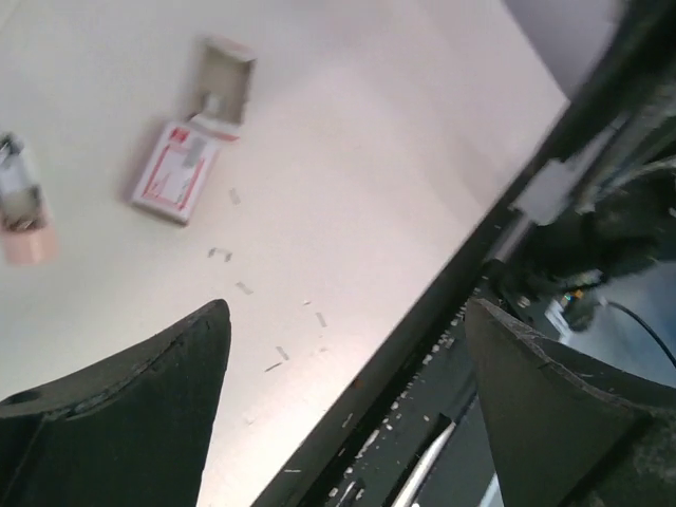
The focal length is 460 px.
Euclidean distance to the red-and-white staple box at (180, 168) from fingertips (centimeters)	21
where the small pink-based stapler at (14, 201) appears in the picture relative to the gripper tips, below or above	above
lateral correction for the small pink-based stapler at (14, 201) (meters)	left by 0.19
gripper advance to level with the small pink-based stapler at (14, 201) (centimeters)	10
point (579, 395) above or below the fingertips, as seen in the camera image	below
